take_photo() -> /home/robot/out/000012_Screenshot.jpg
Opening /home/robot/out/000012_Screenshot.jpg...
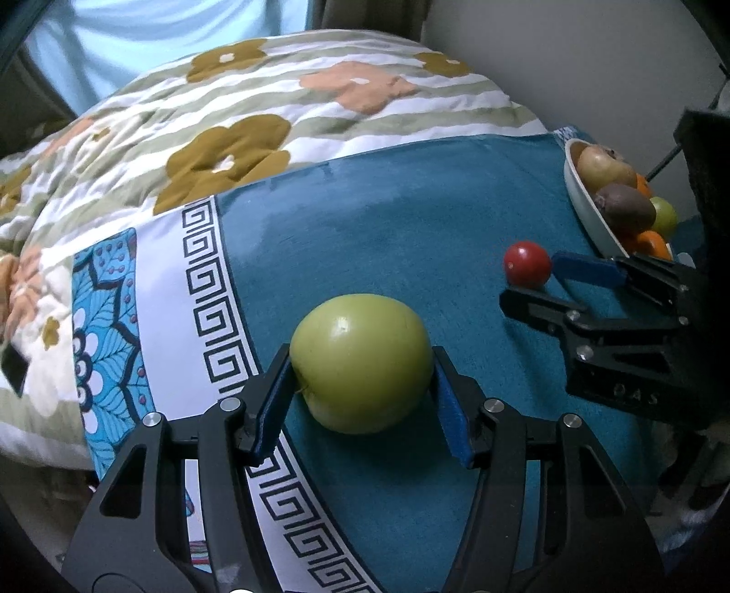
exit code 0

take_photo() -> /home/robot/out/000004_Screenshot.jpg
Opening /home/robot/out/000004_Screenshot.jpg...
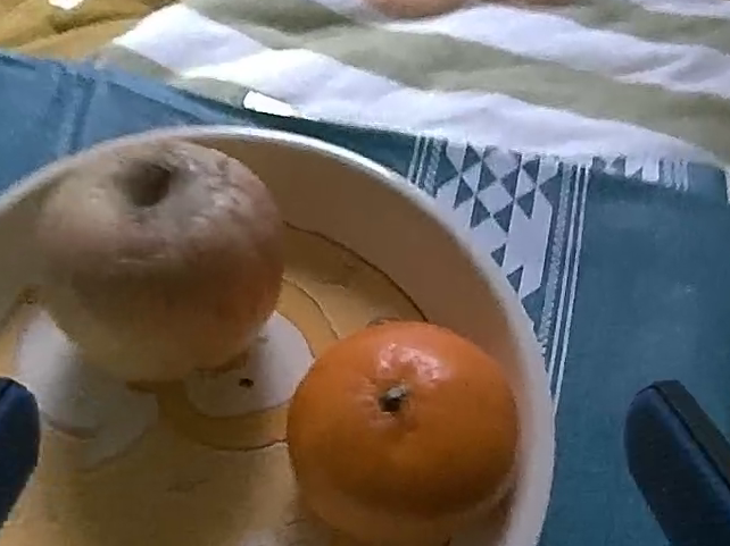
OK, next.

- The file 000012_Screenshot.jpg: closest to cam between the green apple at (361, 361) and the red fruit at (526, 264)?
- the green apple
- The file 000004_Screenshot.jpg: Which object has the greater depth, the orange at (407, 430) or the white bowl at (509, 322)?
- the white bowl
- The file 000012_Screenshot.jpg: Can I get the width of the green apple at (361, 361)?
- about 48 millimetres
